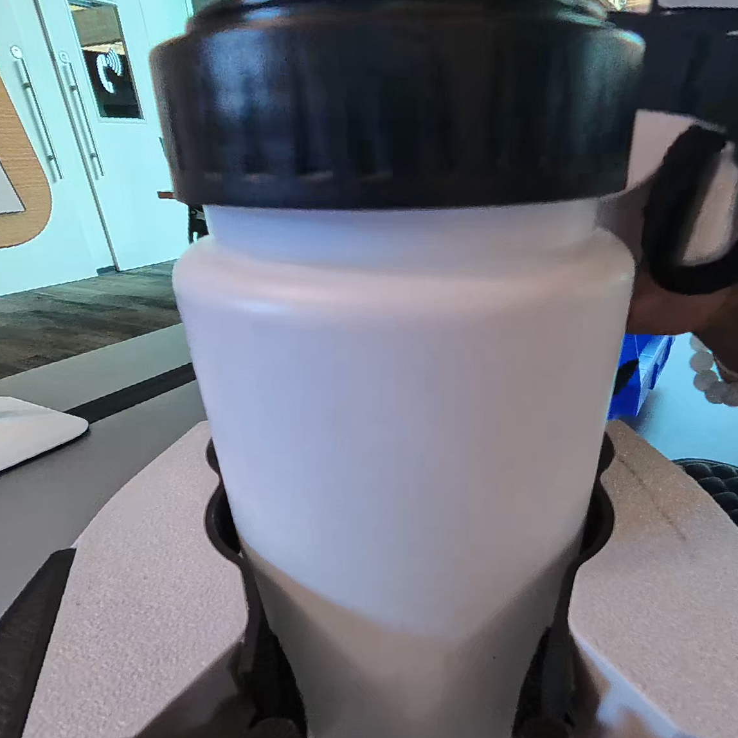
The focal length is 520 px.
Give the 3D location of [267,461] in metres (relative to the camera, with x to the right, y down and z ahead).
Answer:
(-0.014, 0.013, 0.072)

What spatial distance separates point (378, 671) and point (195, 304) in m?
0.063

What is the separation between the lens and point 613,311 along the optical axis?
0.221 feet

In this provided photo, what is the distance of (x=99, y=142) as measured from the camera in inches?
193.26

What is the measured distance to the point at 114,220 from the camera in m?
5.054

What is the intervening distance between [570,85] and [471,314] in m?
0.025

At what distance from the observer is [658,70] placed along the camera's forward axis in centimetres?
14.3

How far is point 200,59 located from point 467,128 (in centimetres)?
2.8

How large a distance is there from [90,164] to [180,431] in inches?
203.30

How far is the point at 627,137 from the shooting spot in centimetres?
6.7

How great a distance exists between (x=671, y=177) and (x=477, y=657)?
0.102 metres

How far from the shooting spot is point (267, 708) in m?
0.072

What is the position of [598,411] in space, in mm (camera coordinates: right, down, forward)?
(35, 7, 75)

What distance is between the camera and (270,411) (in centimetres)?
6.8

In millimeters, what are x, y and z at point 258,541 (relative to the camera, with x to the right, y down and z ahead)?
(-18, 29, 82)

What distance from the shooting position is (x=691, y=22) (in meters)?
0.137

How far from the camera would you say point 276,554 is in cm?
7.9
